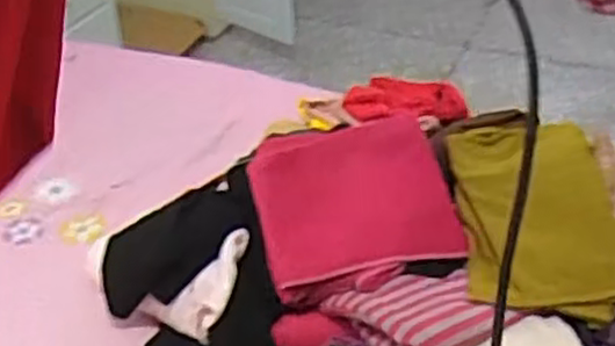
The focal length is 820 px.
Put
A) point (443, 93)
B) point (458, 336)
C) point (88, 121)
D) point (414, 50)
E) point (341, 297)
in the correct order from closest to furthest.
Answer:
point (458, 336)
point (341, 297)
point (443, 93)
point (88, 121)
point (414, 50)

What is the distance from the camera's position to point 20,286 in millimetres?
1083

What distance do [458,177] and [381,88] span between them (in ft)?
0.793

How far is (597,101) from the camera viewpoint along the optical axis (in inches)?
90.87

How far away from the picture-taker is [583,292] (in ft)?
2.807

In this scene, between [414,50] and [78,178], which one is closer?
[78,178]

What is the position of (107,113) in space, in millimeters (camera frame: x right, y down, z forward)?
(-323, -97, 1322)

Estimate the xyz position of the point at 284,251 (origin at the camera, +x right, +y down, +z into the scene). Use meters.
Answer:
(-0.025, 0.087, 0.917)

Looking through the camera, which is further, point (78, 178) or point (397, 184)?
point (78, 178)

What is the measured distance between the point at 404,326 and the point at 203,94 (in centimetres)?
70.2

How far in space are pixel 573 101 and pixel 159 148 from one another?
143.2 cm

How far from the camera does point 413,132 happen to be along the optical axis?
3.436ft

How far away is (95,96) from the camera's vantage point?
1.365 m

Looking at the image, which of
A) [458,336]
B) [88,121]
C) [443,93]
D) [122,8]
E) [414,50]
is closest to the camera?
[458,336]

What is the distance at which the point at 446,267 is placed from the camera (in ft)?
3.029

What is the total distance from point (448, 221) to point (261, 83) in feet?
2.052

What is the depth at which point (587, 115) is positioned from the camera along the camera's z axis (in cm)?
228.7

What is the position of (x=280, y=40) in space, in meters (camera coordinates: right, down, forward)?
(-0.086, -0.416, 2.562)

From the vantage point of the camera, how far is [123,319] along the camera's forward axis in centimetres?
101.9

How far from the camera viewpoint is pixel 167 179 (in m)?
1.276

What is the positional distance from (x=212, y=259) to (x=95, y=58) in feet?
2.171

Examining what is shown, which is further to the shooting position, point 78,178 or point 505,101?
point 505,101

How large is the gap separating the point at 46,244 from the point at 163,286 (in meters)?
0.228
